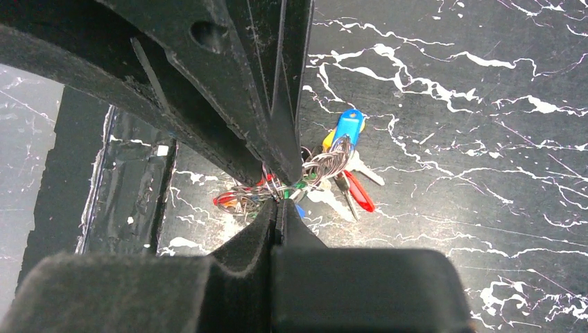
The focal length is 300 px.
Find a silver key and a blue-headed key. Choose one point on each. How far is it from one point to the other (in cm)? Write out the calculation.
Silver key: at (356, 166), depth ≈ 28.8 cm
Blue-headed key: at (351, 117), depth ≈ 28.1 cm
Difference in the image plane ≈ 4.5 cm
Depth difference = 28.8 - 28.1 = 0.7 cm
Total distance = sqrt(difference in the image plane^2 + depth difference^2) = sqrt(4.5^2 + 0.7^2) = 4.6 cm
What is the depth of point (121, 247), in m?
0.290
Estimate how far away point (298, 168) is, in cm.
12.9
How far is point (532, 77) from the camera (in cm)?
29.2
